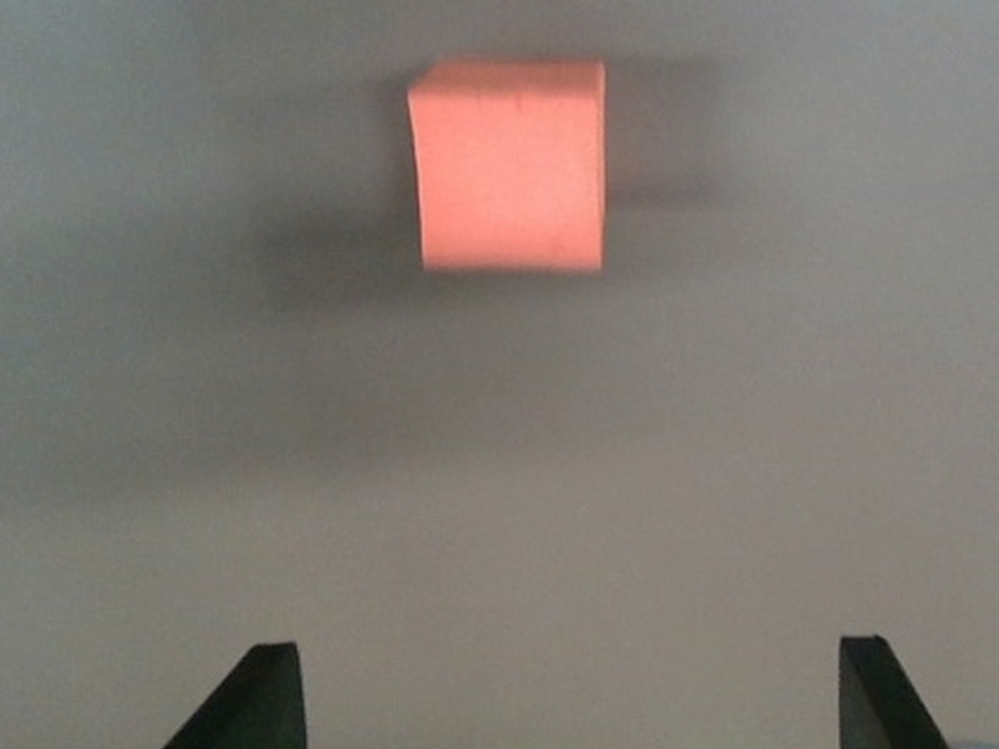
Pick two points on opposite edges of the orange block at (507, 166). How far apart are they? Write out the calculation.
Real size ≈ 6.5 cm
Endpoints: (415, 166), (606, 166)
Size in pixels = 606 − 415 = 191 px
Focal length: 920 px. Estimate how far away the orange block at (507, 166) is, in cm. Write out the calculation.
Depth = focal length × real size / size in pixels = 920 × 6.5 / 191 = 31.3 cm
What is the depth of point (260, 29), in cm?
33.7
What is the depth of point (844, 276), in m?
0.385
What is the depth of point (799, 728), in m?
0.515
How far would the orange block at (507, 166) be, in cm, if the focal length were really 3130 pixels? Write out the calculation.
Depth = focal length × real size / size in pixels = 3130 × 6.5 / 191 = 106.5 cm
